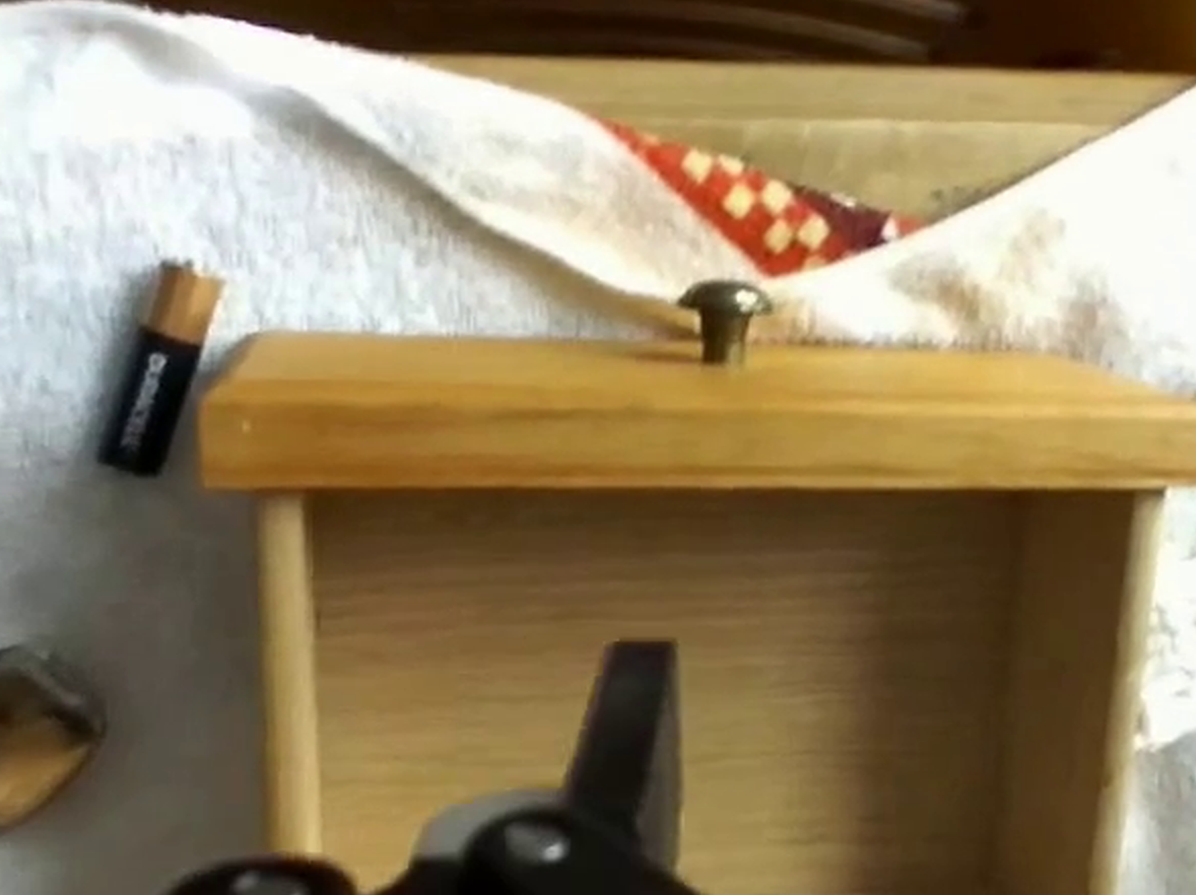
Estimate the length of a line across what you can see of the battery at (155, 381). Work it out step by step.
Real size ~ 4.9 cm
Endpoints: (124, 472), (195, 269)
Apparent size = sqrt((195 - 124)**2 + (472 - 269)**2) = 215 px
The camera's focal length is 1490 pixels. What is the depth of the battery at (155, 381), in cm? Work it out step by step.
Depth = focal length * real size / apparent size = 1490 * 4.9 / 215 = 34.0 cm
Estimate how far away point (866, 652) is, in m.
0.399
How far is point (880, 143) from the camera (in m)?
0.390
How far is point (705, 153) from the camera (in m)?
0.369
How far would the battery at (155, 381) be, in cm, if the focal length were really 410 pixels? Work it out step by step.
Depth = focal length * real size / apparent size = 410 * 4.9 / 215 = 9.3 cm
